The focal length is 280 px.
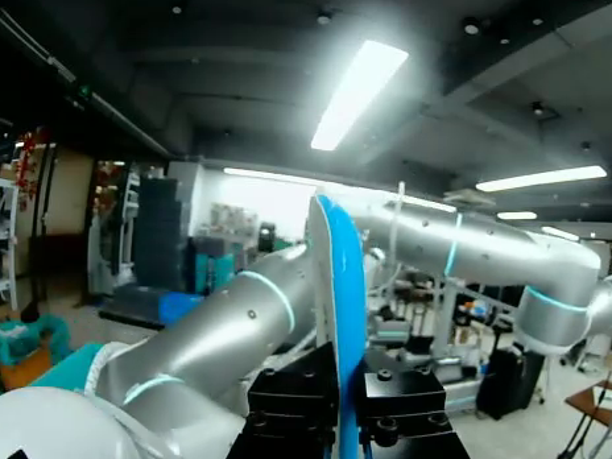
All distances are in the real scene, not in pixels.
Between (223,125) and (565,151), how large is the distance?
5263 millimetres

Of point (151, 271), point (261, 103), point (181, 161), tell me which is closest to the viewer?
point (151, 271)

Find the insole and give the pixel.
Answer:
(340, 305)

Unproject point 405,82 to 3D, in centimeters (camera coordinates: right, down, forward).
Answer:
(95.5, -151.8, 242.3)

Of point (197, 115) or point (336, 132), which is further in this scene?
point (197, 115)

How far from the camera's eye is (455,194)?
4.560 metres

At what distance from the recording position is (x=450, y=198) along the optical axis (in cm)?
463.7

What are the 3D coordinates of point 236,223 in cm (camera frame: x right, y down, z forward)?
(-125.7, -11.5, 495.4)

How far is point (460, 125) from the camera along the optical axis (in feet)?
9.661

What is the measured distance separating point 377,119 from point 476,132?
132.5 cm

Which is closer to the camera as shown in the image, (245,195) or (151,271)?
(151,271)

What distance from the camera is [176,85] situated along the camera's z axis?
126.78 inches

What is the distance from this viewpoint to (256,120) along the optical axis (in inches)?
162.27

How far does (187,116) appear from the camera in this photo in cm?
420.9

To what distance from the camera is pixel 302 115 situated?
3727 mm

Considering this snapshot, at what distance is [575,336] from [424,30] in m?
2.378

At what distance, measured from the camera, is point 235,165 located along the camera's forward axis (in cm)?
490.7

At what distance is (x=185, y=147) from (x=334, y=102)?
3.362m
